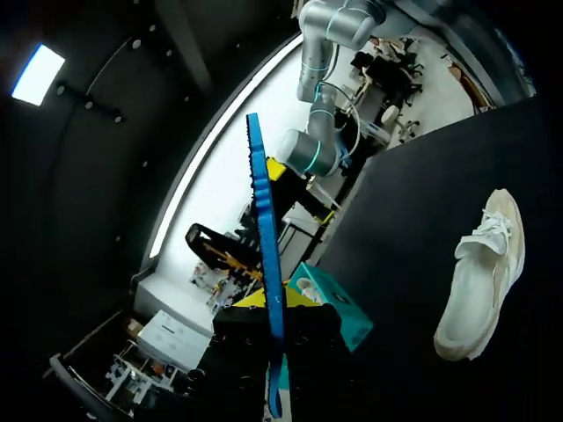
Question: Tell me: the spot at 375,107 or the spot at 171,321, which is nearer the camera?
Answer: The spot at 171,321, by the look of it.

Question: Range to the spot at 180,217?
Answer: 10.3 ft, roughly.

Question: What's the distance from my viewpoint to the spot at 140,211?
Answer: Its depth is about 8.9 ft.

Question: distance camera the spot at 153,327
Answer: I'd estimate 6.6 ft.

